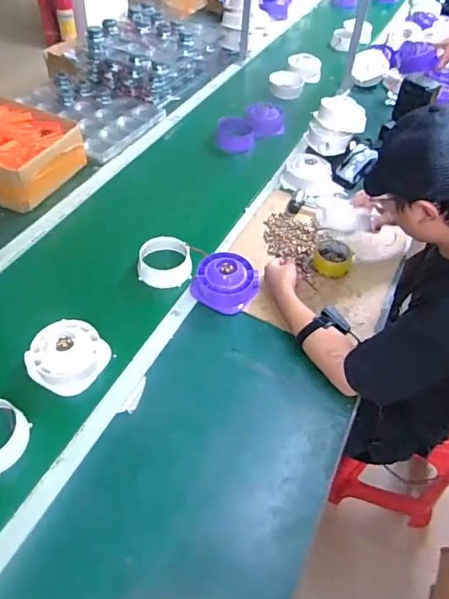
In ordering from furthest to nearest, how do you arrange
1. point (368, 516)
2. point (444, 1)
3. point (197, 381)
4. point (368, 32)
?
point (444, 1) → point (368, 32) → point (368, 516) → point (197, 381)

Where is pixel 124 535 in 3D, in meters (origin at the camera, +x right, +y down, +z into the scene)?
(-0.163, 0.382, 0.781)

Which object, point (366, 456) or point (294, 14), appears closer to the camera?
point (366, 456)

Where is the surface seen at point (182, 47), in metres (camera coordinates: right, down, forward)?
(-0.148, -0.884, 1.605)

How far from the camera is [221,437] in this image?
0.878 meters

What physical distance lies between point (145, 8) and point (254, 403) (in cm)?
151.2

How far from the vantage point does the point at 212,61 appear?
5.668 feet

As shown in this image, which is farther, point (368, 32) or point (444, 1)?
point (444, 1)

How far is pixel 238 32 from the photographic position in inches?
68.92

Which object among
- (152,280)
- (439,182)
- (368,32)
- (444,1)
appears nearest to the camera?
(439,182)

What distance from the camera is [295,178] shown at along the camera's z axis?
1.322 metres

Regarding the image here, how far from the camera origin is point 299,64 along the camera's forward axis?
171.1 centimetres

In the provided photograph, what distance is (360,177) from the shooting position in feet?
2.871

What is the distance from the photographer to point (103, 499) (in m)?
0.794

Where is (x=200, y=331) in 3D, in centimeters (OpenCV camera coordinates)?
(-5.1, 6.4, 99.5)

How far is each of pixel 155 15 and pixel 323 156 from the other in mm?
864

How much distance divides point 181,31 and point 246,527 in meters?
1.579

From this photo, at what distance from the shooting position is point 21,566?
72.0 cm

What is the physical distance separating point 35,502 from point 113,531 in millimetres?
133

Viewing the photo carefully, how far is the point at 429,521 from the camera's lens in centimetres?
144.8

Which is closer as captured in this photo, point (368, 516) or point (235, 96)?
point (368, 516)

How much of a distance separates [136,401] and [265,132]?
0.951m

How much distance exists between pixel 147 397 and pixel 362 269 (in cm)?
58.8
